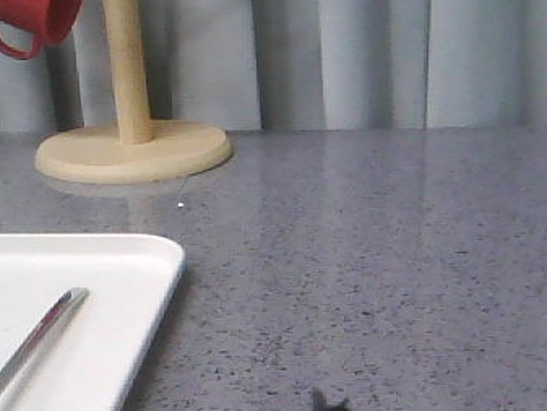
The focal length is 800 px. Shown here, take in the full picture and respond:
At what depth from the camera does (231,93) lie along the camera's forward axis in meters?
0.697

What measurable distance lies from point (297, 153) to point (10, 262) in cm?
26.8

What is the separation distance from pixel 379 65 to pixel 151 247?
33.7 cm

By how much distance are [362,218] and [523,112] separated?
0.281 meters

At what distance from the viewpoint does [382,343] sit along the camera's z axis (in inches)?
13.30

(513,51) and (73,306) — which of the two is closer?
(73,306)

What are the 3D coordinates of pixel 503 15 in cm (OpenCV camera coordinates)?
(19.0, -15.6, 66.5)

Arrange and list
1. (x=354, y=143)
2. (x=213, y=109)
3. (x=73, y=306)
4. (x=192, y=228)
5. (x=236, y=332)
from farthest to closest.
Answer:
(x=213, y=109), (x=354, y=143), (x=192, y=228), (x=73, y=306), (x=236, y=332)

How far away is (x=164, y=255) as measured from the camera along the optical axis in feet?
1.379

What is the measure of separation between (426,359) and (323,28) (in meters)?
0.414

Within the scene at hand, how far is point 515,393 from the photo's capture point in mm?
297

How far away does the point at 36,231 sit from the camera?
1.604 ft

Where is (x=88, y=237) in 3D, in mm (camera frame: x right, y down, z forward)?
(-100, 18, 435)

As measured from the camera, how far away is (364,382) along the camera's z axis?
309mm

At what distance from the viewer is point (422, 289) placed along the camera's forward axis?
1.271 ft

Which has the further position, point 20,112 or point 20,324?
point 20,112

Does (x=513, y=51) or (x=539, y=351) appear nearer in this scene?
(x=539, y=351)

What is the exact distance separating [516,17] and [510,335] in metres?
0.405

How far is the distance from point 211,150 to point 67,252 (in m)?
0.199

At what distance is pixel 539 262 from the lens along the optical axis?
0.414m

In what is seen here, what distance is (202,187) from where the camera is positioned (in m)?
0.558

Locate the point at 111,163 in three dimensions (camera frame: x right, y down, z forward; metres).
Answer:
(-0.117, -0.030, 0.586)

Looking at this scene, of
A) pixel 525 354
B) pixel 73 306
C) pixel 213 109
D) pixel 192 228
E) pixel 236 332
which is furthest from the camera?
pixel 213 109
